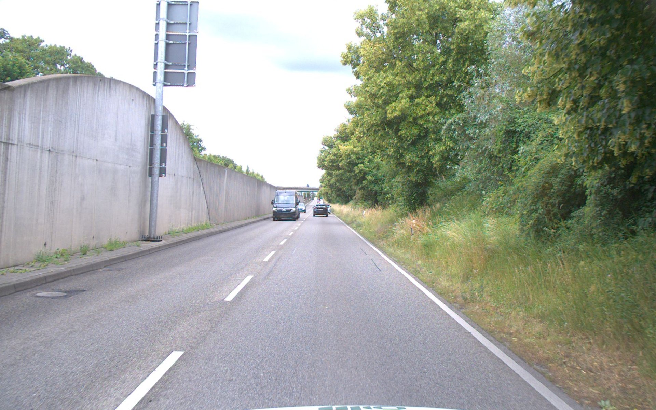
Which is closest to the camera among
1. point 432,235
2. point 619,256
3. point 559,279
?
point 619,256

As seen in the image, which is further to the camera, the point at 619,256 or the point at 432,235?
the point at 432,235

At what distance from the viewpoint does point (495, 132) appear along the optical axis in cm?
1607

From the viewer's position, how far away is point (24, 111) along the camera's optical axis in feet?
35.6

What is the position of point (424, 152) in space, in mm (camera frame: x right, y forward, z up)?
(3602, 21725, 1840)

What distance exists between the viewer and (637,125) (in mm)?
5085

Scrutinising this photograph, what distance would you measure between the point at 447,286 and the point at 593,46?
581 centimetres

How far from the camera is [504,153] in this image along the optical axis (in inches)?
667

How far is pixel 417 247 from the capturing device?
16.6 metres

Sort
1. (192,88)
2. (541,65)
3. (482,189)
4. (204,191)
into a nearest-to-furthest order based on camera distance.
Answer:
(541,65) < (482,189) < (192,88) < (204,191)

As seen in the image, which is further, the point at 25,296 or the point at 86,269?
the point at 86,269

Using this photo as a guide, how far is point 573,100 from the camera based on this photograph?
6.54 metres

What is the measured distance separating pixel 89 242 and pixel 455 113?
13.6 metres

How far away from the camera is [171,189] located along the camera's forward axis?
2158 centimetres

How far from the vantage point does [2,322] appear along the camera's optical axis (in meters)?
6.89

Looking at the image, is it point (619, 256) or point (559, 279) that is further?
point (559, 279)

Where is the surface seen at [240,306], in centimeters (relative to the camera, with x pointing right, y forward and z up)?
(-139, 827, -150)

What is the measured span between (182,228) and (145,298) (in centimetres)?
1511

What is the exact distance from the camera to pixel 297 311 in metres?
7.93

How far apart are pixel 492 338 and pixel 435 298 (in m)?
2.65

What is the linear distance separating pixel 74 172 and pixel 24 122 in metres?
2.48

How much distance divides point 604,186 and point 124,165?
514 inches

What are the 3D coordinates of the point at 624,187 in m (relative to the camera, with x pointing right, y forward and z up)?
(4.90, 9.28, 0.24)
